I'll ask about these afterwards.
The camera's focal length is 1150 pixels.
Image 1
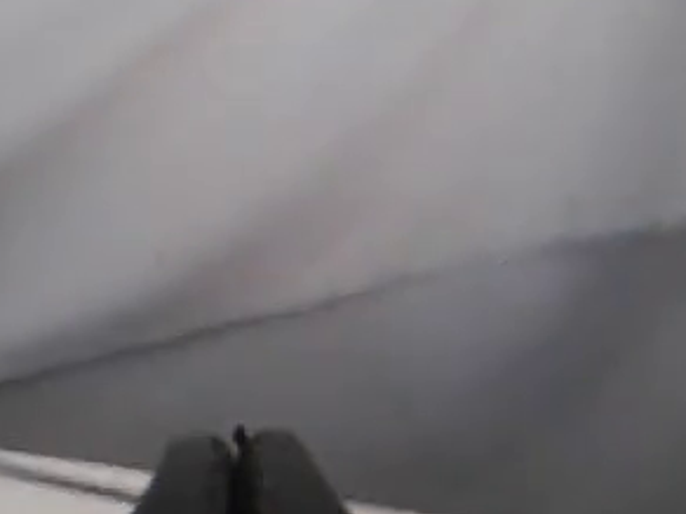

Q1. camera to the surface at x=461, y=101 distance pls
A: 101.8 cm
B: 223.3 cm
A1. A

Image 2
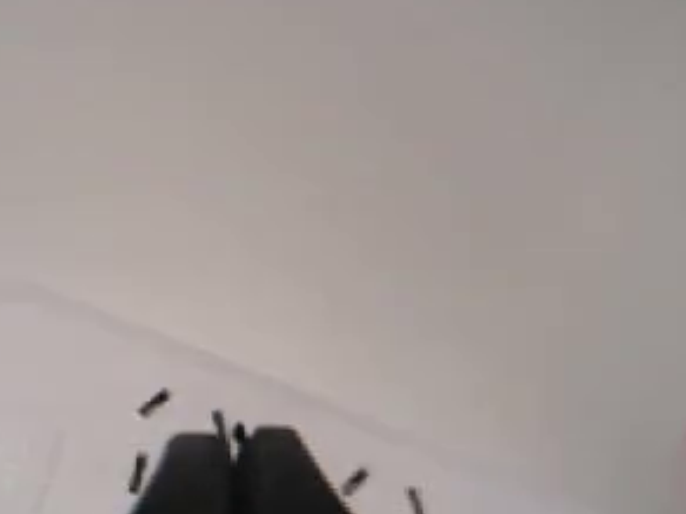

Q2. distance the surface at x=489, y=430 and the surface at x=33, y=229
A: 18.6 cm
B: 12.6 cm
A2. B

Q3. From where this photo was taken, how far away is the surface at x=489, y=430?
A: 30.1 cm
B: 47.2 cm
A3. A

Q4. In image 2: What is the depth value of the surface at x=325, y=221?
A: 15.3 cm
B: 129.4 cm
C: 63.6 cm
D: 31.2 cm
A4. D

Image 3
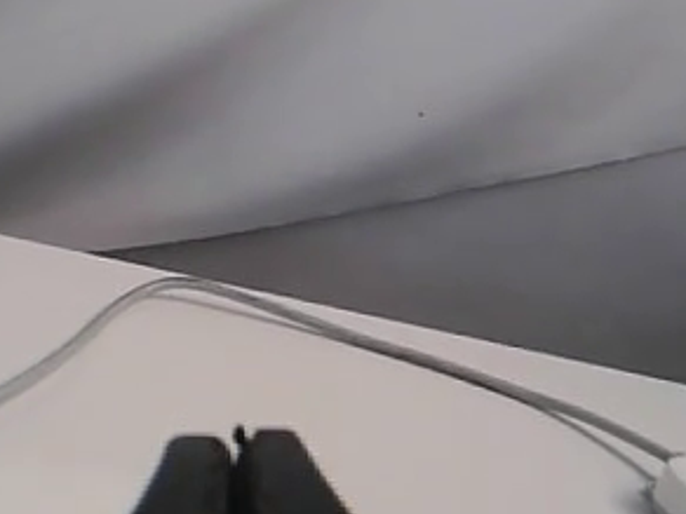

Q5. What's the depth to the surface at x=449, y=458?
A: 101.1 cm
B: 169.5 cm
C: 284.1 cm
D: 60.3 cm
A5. D

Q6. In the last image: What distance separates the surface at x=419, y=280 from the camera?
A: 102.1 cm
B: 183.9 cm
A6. A

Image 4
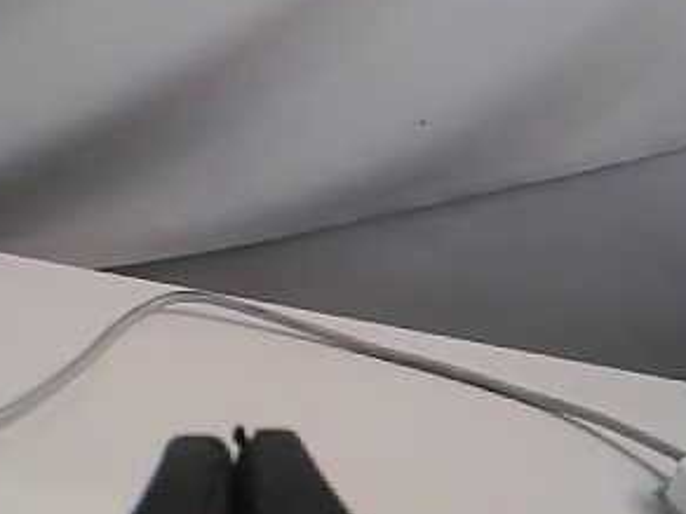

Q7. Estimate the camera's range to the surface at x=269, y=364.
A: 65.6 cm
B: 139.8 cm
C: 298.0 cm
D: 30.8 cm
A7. A

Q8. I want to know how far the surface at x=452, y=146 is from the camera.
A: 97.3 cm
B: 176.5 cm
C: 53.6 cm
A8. A

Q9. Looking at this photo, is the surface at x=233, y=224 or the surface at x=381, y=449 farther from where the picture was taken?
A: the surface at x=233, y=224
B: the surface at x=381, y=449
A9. A

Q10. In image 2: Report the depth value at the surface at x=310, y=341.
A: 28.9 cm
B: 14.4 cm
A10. A

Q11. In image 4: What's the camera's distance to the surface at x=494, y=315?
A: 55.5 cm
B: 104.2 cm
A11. B

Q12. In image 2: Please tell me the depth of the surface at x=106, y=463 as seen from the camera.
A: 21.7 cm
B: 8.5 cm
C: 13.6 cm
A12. A

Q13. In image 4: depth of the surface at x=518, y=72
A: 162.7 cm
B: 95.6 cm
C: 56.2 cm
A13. B

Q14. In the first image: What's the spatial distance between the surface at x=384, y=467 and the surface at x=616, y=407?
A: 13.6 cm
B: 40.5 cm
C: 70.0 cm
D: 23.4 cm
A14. D

